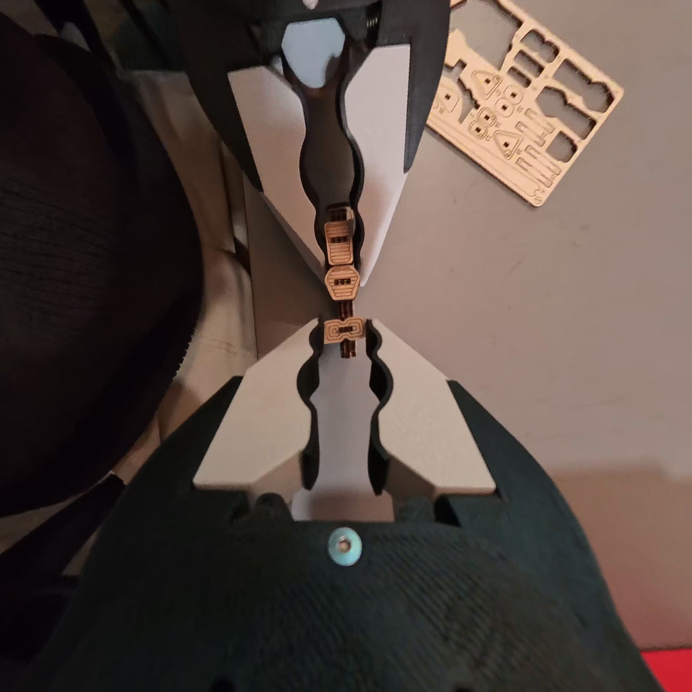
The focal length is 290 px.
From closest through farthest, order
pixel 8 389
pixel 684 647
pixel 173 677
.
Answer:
pixel 173 677, pixel 8 389, pixel 684 647

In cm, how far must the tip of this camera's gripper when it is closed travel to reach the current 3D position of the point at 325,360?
5.5

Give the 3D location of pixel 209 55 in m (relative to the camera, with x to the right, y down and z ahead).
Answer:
(-0.047, -0.100, 0.100)

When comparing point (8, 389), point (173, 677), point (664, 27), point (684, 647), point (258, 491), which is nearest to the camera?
point (173, 677)

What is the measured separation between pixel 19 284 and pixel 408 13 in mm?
210

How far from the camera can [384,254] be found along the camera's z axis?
0.20 m

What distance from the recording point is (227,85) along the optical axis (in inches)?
4.16

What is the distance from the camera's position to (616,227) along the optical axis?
0.20m

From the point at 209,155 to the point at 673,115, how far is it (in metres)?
0.35

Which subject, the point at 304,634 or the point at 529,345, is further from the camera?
the point at 529,345

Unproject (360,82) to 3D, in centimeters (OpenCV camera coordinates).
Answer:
(0.5, -9.8, 10.8)

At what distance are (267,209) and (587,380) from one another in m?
0.25

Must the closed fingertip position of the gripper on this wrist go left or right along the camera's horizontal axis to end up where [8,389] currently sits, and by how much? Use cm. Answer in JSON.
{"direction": "left", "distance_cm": 19.5}

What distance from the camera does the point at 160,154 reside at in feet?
0.76

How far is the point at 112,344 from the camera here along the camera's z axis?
0.19 metres

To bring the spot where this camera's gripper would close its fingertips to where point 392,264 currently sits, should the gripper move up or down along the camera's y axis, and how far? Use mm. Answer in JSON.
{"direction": "up", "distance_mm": 41}

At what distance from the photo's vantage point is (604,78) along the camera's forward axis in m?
0.19

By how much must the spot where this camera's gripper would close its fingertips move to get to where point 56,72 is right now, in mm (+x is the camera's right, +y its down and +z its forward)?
(-182, -157, 30)

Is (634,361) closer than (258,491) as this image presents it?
No

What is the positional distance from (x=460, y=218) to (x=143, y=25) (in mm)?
1120

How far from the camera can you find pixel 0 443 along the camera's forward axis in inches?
6.97

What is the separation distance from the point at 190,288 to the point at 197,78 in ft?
0.52

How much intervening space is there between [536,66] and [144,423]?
391 mm

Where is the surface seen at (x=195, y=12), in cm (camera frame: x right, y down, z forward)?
(-4.8, -10.7, 9.3)

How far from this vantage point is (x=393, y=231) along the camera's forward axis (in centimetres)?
19.5

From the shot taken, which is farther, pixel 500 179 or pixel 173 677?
pixel 500 179

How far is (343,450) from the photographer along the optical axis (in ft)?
0.67
